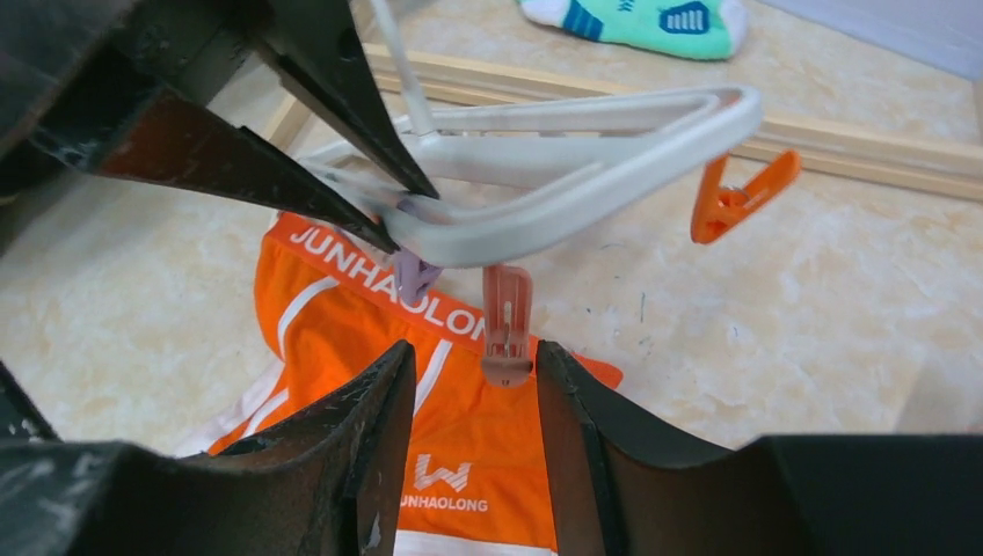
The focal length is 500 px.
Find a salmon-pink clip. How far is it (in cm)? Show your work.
Pixel: (507, 280)
Edges: (486, 326), (529, 326)
Apparent size = 529 - 486 = 43 px
Actual size ≈ 1.4 cm
Depth = focal length · actual size / apparent size = 500 · 1.4 / 43 = 16.3 cm
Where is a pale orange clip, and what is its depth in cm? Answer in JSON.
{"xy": [725, 205], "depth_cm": 20.5}
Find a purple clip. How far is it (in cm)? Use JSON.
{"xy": [417, 275], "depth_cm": 22.5}
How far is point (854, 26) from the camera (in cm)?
49.1
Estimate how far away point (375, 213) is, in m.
0.193
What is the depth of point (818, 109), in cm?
44.5
